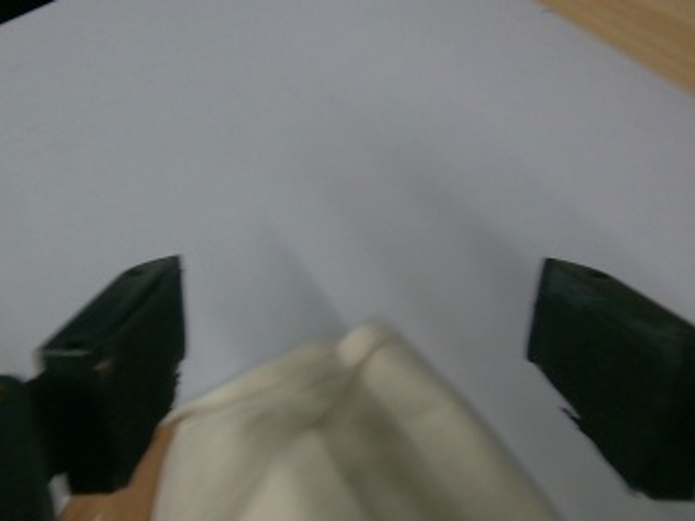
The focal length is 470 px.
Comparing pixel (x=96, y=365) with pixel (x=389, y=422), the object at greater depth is pixel (x=389, y=422).
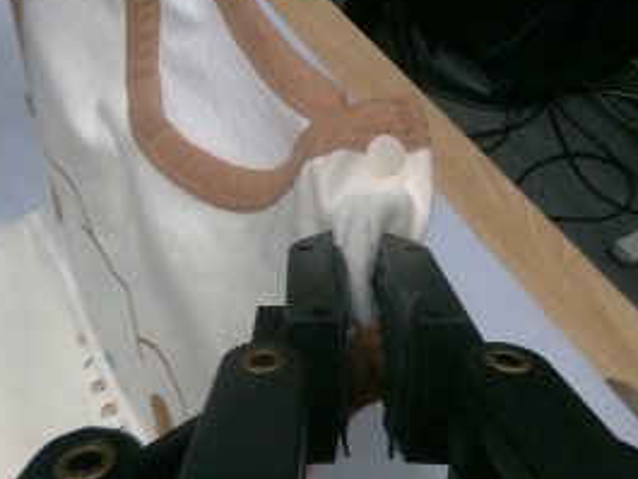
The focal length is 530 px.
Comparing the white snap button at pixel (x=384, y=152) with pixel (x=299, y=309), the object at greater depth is the white snap button at pixel (x=384, y=152).
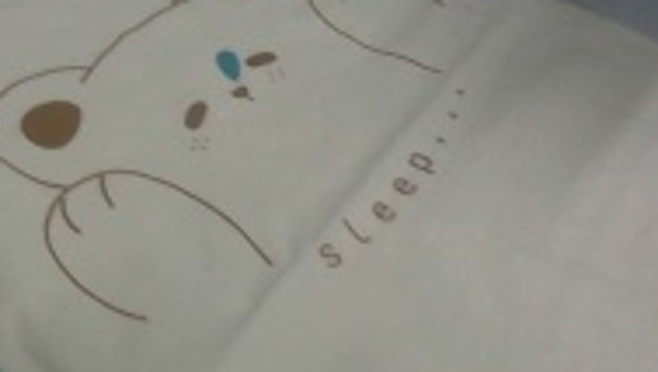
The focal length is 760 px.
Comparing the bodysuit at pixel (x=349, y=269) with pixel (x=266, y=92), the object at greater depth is pixel (x=266, y=92).
